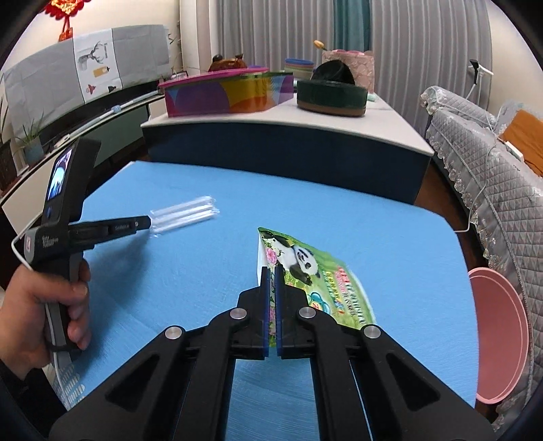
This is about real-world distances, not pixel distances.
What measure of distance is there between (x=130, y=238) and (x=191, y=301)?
150 mm

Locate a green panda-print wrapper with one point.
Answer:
[312, 274]

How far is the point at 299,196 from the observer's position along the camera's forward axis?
1.031 ft

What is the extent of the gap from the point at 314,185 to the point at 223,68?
1.222ft

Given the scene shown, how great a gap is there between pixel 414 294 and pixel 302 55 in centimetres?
217.0

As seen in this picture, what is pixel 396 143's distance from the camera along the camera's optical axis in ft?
0.807

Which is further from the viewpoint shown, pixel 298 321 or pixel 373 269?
pixel 373 269

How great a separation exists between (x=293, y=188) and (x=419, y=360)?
29.6 cm

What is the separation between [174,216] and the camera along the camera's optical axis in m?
0.280

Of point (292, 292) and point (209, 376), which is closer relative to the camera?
point (209, 376)

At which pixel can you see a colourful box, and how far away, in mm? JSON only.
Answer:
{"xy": [223, 93], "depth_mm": 321}

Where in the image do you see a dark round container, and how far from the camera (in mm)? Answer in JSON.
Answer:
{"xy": [331, 93], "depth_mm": 303}

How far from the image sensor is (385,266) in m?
0.214

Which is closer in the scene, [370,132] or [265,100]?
[370,132]

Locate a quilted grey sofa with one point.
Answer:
(491, 176)

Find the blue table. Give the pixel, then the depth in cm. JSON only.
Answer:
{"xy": [339, 216], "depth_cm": 27.9}

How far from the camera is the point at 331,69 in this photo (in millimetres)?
544

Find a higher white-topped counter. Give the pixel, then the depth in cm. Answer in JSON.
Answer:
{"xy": [383, 111], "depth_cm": 42.8}

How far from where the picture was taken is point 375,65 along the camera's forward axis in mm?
1363

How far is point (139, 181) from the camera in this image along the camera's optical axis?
37.1cm

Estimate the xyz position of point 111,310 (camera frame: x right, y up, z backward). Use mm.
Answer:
(-182, -100, -170)

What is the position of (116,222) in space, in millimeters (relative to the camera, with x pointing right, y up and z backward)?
(-140, 0, -151)

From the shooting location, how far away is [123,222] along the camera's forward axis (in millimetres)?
160
